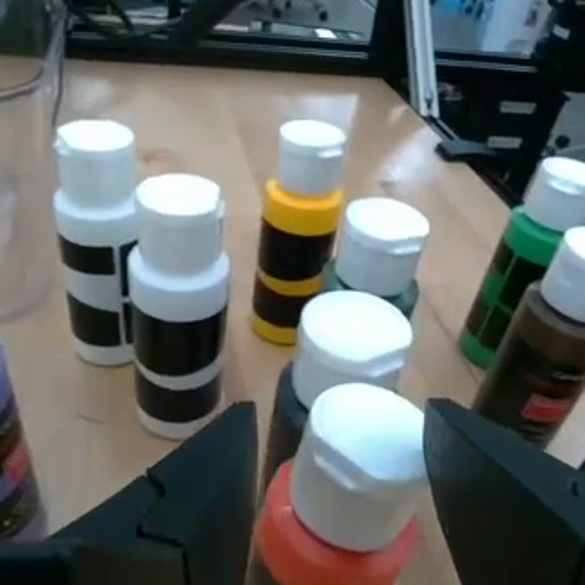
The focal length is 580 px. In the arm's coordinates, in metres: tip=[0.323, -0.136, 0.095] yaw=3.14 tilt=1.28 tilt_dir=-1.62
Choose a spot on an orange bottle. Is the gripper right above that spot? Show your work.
Orange bottle: pixel (337, 530)
Going straight down, the gripper lands at: (336, 421)
Error right in the image ~ 0.003 m
Error up in the image ~ -0.011 m
Image right, in the arm's axes = (cos(yaw), sin(yaw)) = (cos(3.14), sin(3.14)) = (-1.000, 0.002)
Image up, in the arm's axes = (-sin(yaw), cos(yaw)) = (-0.002, -1.000)
Move = error right * image right + error up * image up = 0.003 * (-1.000, 0.002) + (-0.011) * (-0.002, -1.000) = (-0.003, 0.011) m
New position = tip + move = (0.323, -0.136) + (-0.003, 0.011) = (0.320, -0.125) m
Distance to move = sqrt((-0.003)**2 + 0.011**2) = 0.011 m
Lined up (within 0.02 m)? 0.011 < 0.02, so yes
